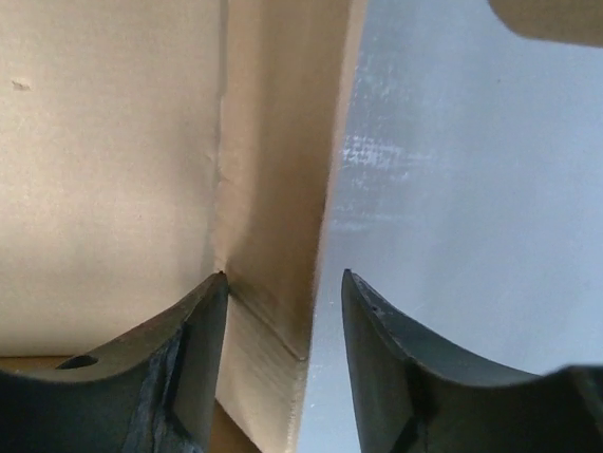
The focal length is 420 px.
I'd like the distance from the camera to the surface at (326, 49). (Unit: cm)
10.7

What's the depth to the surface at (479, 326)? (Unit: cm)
21.6

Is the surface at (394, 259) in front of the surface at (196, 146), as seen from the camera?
No

